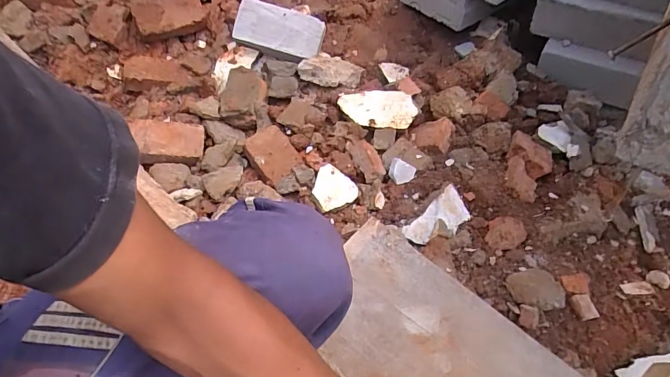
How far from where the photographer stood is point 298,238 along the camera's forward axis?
1.258 ft

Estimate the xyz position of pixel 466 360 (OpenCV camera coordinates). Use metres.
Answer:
(0.181, 0.236, 0.573)

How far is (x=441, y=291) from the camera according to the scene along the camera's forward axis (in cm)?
62.2

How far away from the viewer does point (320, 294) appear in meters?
0.369

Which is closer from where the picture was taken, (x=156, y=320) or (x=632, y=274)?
(x=156, y=320)

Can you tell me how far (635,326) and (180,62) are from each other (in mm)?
1079

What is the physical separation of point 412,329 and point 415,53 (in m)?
0.732

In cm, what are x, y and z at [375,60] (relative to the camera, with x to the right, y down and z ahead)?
(9.9, -31.3, 101.8)

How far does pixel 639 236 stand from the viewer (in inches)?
31.42

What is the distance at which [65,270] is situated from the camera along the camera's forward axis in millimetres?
218

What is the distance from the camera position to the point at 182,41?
1.062 m

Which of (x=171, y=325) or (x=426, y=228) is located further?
(x=426, y=228)

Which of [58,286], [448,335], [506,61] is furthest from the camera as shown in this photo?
[506,61]

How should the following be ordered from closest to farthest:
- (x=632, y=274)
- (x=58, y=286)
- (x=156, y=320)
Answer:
(x=58, y=286), (x=156, y=320), (x=632, y=274)

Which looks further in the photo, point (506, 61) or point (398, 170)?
point (506, 61)

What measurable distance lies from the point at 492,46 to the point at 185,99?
2.399ft

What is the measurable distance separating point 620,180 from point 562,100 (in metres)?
0.211

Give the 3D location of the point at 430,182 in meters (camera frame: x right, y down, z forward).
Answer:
(0.188, -0.011, 0.822)

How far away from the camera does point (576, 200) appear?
81.0cm

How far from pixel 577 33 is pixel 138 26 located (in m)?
1.011

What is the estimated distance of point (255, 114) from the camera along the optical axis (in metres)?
0.899

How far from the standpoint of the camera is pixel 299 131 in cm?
89.6

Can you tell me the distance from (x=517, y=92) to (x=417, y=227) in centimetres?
43.6
